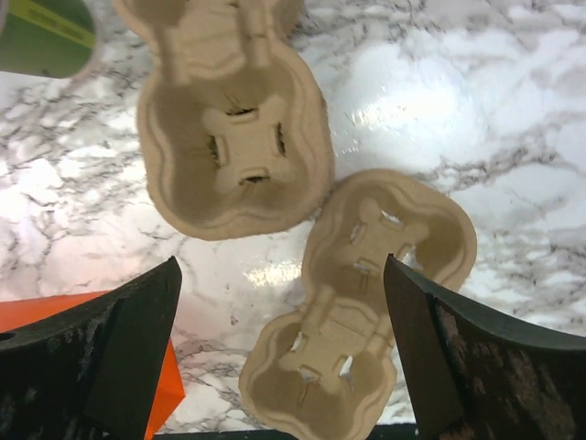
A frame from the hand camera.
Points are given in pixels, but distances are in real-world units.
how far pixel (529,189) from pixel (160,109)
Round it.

approximately 26 cm

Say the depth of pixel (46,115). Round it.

approximately 30 cm

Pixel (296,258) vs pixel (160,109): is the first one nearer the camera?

no

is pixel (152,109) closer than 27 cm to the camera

yes

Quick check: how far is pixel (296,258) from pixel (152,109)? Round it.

approximately 15 cm

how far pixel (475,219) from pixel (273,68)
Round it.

approximately 18 cm

